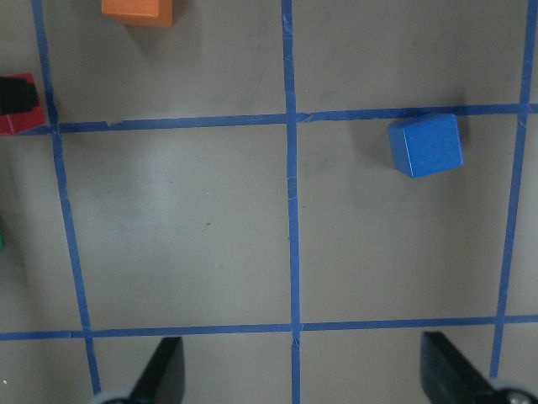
1. Imagine a barrier running down the left edge of the frame. Which would be nearer to it sideways, the red block seen at (13, 124) or the blue block seen at (424, 142)?
the red block
2. In a list sorted by increasing x-coordinate, would an object exactly at the image centre come after or before the blue block seen at (424, 142)?
before
3. Which side of the image, left or right, is nearer to the red block seen at (13, 124)?
left
